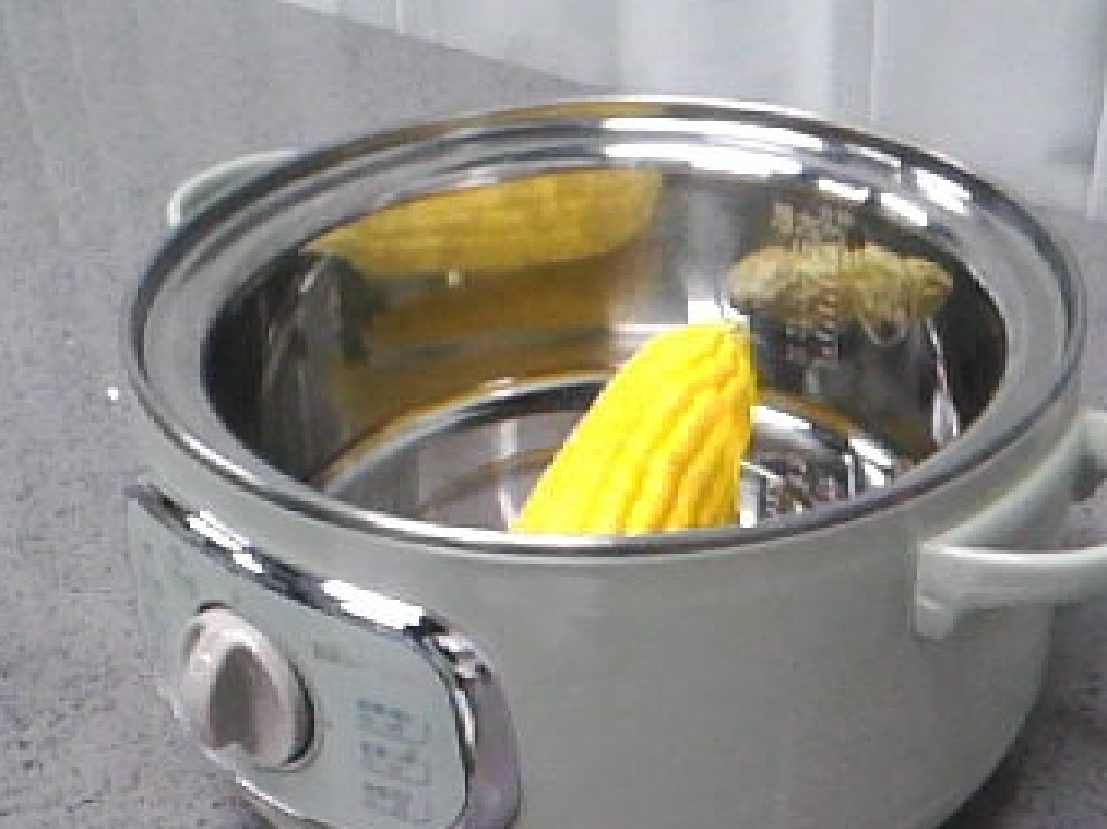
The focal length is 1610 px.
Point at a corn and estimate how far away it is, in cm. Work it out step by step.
Position in the image: (558, 217)
Endpoints: (326, 250), (654, 204)
Apparent span = √((654 - 326)² + (250 - 204)²) = 331 px
Actual span ≈ 10.2 cm
Distance from the camera = focal length · actual span / apparent span = 1610 · 10.2 / 331 = 49.6 cm
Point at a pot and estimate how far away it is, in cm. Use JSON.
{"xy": [659, 732], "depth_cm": 34.6}
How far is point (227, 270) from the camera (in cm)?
43.0
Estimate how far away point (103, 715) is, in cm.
48.8
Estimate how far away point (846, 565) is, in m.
0.33
